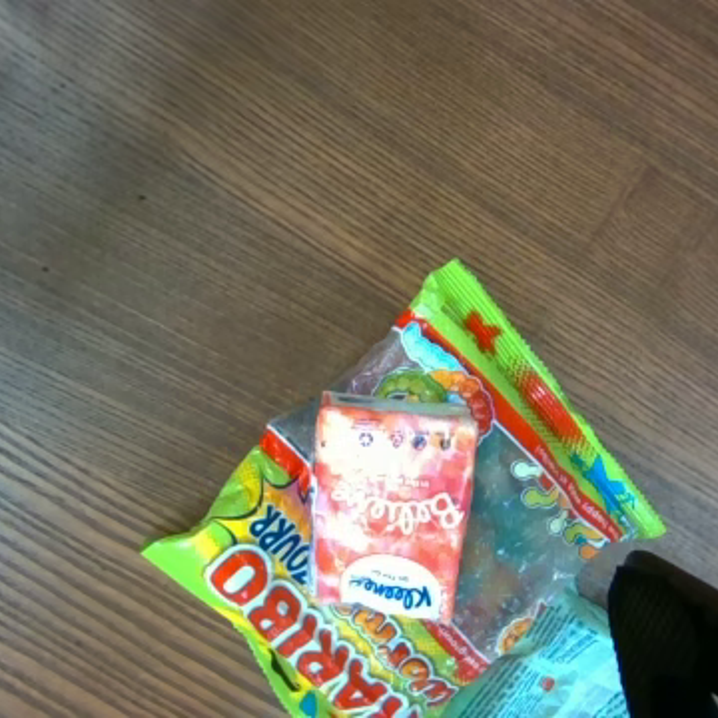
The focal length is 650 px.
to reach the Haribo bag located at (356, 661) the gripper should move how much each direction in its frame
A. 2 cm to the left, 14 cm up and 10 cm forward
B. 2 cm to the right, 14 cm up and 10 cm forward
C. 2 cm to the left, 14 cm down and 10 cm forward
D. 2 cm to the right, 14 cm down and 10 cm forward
D.
